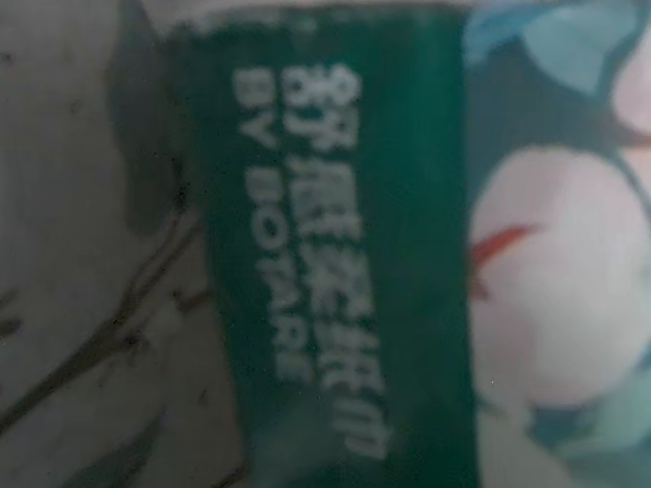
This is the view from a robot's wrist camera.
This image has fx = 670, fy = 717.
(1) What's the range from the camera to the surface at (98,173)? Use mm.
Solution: The surface at (98,173) sits about 91 millimeters away.
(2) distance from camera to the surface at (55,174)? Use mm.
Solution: That's 87 millimeters.
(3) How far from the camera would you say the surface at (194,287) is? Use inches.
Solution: That's 4.1 inches.
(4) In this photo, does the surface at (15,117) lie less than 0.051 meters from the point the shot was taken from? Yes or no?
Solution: no
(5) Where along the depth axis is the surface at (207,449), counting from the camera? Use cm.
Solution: About 11.1 centimeters from the camera.
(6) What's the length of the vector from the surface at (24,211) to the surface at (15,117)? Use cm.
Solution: Straight line: 1.0 centimeters.
